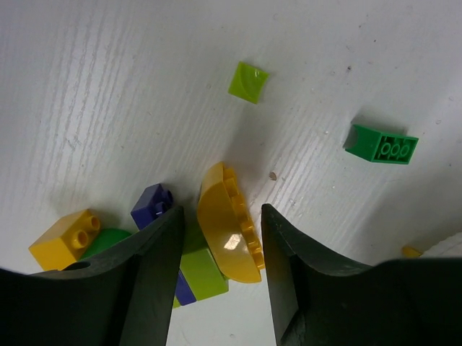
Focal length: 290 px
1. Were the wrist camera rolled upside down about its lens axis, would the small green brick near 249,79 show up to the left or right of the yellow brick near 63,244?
Left
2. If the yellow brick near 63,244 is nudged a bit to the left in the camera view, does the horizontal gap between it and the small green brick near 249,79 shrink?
No
